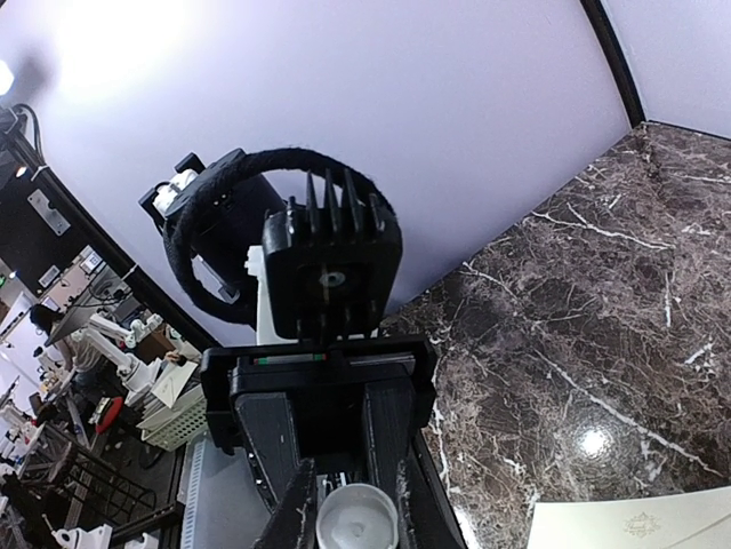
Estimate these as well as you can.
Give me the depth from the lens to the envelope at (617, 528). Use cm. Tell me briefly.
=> Depth: 24.2cm.
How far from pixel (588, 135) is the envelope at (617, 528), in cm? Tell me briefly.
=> Around 70.8cm.
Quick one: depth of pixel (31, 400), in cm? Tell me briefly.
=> Approximately 236.1cm.
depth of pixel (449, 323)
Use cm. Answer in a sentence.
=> That's 59.6cm.
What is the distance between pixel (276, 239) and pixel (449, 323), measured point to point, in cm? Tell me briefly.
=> Around 53.6cm, point to point.
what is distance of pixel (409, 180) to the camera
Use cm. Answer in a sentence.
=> Its depth is about 65.1cm.
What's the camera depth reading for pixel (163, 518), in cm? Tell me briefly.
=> Somewhere near 60.2cm.
